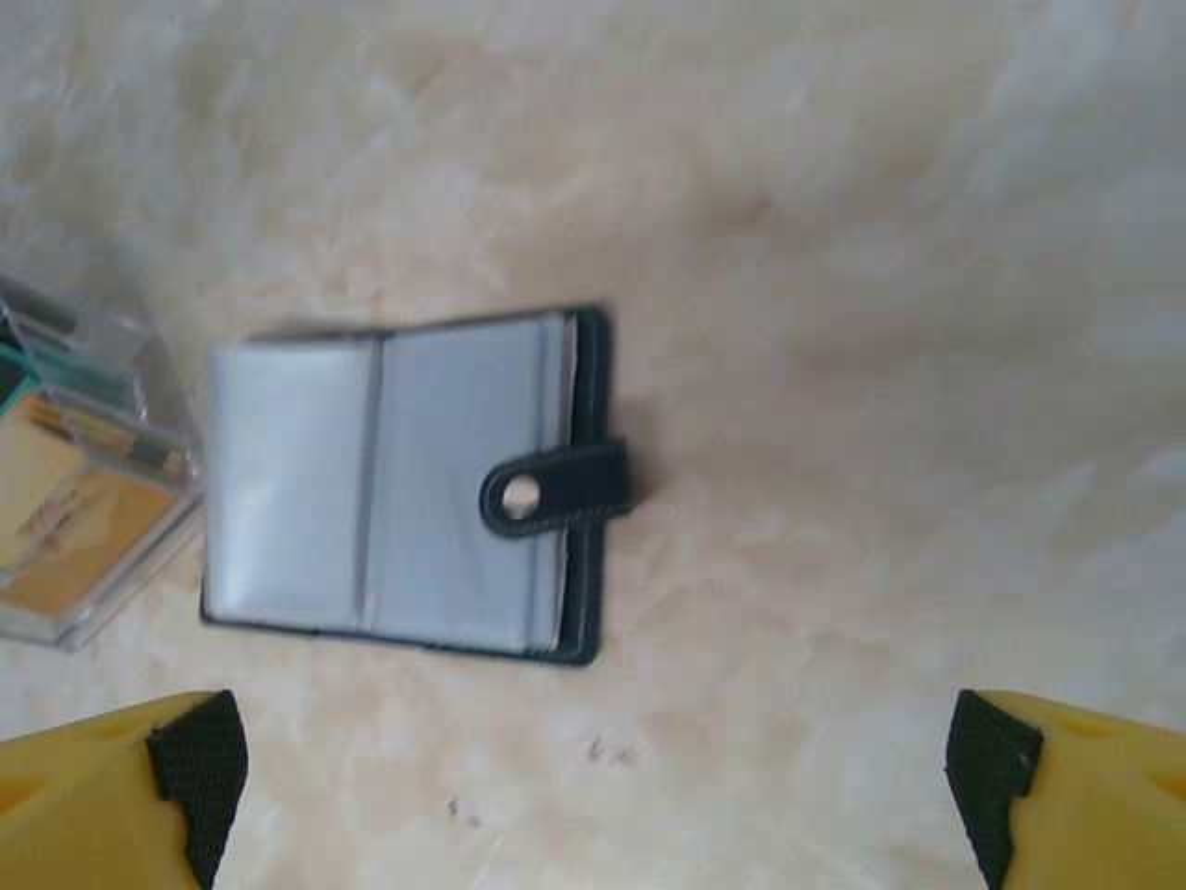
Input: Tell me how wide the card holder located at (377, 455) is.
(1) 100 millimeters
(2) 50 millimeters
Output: 1
